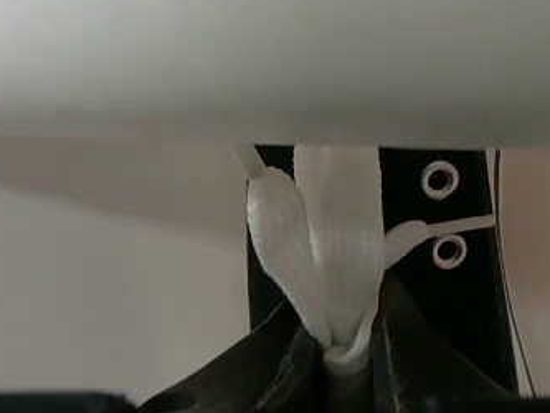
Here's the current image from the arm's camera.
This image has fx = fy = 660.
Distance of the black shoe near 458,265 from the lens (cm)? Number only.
13

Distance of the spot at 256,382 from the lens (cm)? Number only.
8

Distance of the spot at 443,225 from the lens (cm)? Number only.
13

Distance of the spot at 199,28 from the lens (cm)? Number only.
7

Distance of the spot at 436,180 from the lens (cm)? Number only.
13

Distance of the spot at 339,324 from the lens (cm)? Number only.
11

